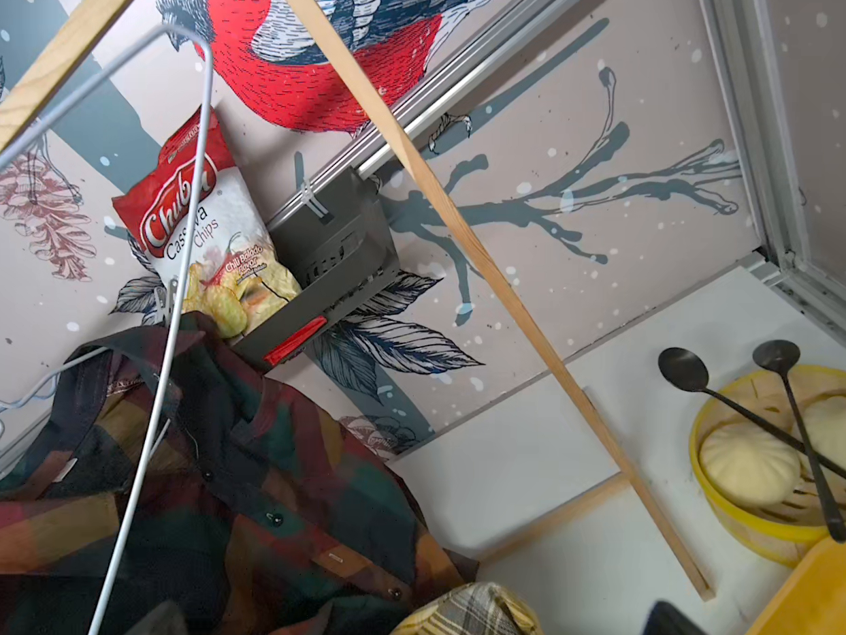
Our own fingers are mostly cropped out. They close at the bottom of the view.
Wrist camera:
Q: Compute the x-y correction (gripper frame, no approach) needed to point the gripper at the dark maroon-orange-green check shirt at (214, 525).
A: left 196 millimetres, then down 248 millimetres
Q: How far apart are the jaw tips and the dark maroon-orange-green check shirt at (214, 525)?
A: 419 millimetres
